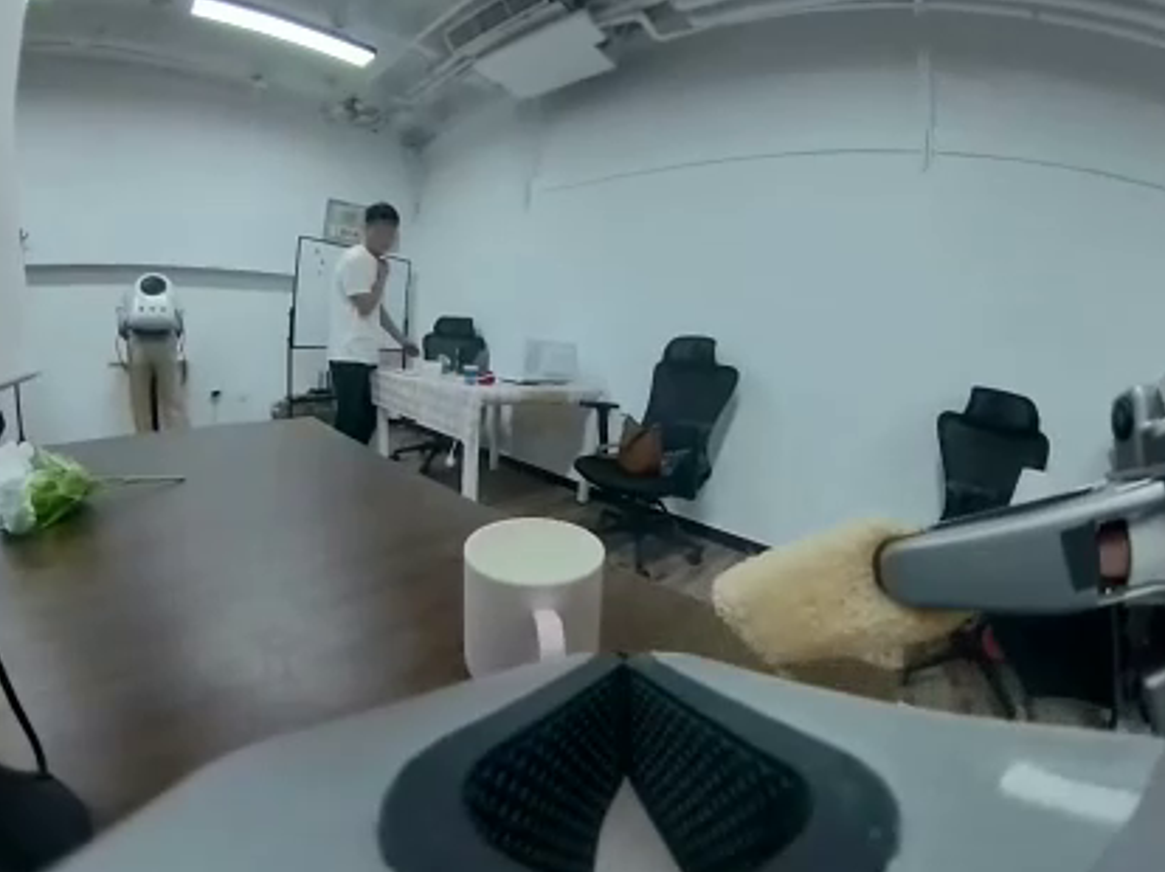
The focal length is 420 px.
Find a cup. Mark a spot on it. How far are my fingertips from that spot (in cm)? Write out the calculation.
Where the fingertips would meet: at (643, 639), depth ≈ 11.0 cm
Cup: at (536, 592), depth ≈ 21.5 cm
Ahead = object depth - fingertip depth = 21.5 - 11.0 = 10.5 cm
Right of the fingertips ≈ -4.9 cm
Down from the fingertips ≈ 2.5 cm
Distance = √(ahead² + right² + down²) = √(10.5² + (-4.9)² + 2.5²) = 11.9 cm
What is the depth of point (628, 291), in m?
2.479
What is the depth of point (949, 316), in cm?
159.1
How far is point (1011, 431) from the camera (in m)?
1.425
